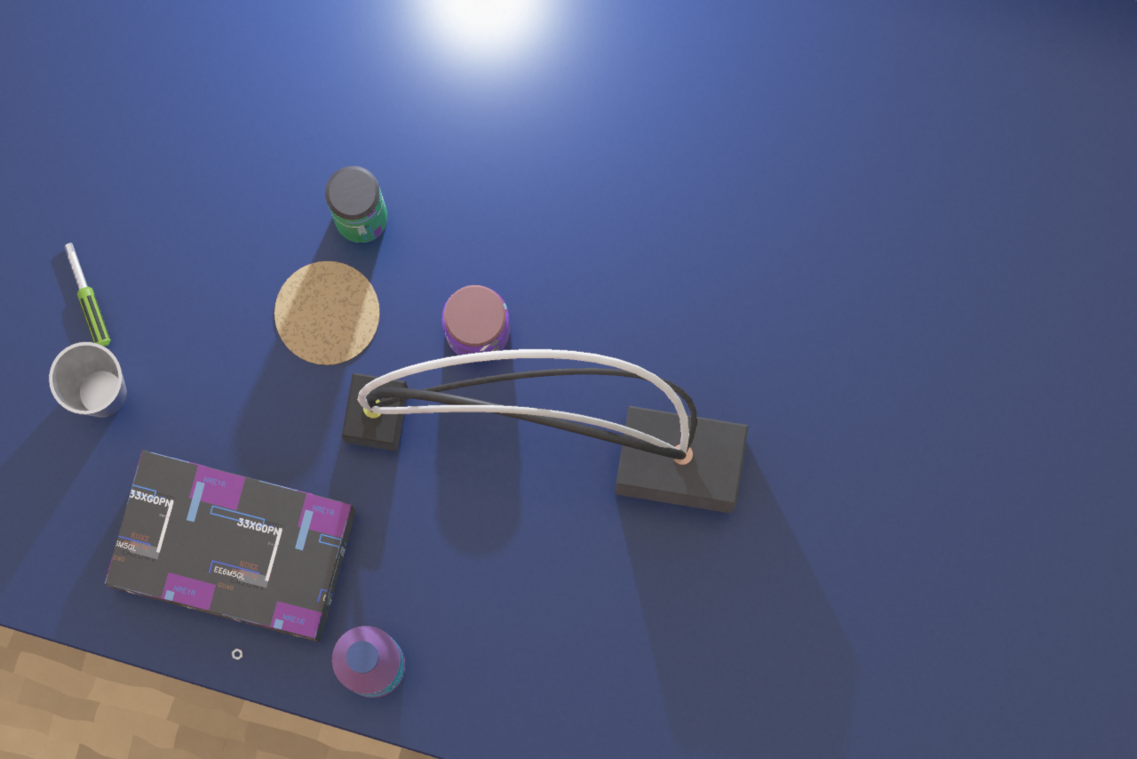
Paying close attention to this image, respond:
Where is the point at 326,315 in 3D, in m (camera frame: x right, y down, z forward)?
(-0.242, -0.064, 3.247)

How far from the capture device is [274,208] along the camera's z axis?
3.266m

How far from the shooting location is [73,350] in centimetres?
314.4

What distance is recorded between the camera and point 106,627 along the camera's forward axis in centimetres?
321.0

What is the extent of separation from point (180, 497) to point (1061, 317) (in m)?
0.893

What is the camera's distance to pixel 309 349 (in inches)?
127.66

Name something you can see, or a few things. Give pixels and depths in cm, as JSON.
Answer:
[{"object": "screwdriver", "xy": [88, 302], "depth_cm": 323.7}, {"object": "coaster", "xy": [327, 313], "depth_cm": 324.8}]

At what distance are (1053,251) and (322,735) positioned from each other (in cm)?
113.2

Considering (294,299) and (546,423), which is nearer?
(546,423)

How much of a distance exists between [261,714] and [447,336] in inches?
33.79

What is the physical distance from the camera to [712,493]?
10.277 feet

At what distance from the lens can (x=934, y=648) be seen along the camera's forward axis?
3.205 meters

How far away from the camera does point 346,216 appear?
10.270ft

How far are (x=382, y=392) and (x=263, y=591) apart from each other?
237mm

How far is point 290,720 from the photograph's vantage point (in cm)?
386.8

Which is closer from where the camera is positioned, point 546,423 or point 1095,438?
point 546,423

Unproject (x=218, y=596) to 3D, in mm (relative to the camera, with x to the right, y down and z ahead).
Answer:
(-339, 211, 3149)
